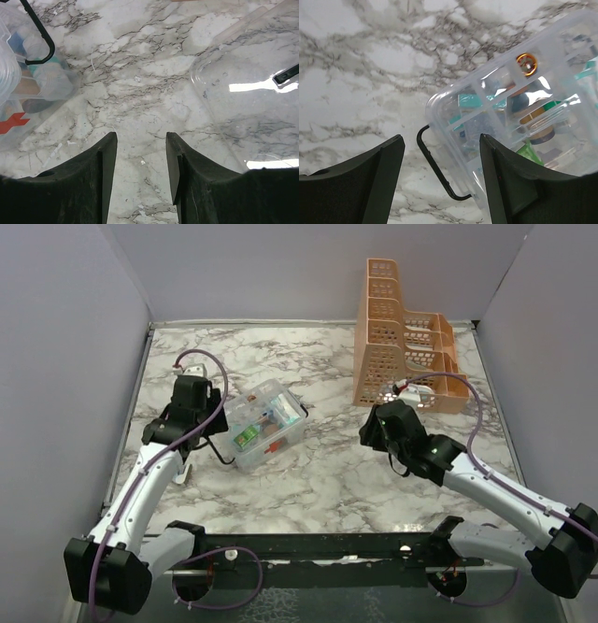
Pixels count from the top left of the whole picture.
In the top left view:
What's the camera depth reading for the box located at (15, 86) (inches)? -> 8
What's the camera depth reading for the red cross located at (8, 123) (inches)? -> 11
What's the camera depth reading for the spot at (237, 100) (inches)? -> 10
